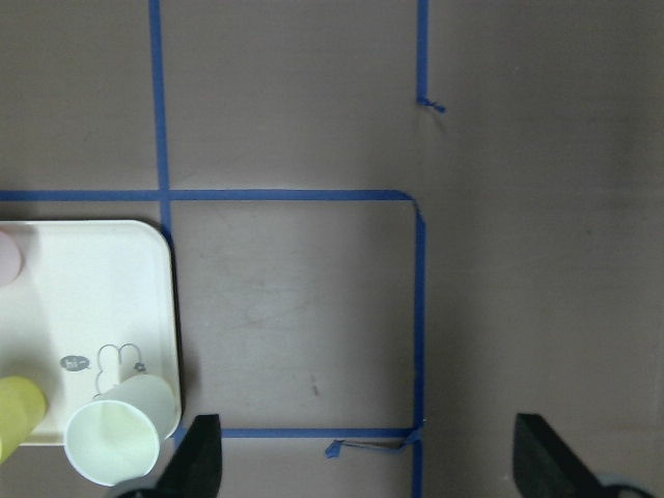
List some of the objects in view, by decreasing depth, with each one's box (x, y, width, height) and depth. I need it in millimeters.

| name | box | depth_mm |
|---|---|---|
| white tray | [0, 221, 182, 224] | 464 |
| white cup | [64, 375, 113, 111] | 451 |
| yellow cup | [0, 377, 47, 87] | 438 |
| white cup | [0, 231, 22, 55] | 438 |

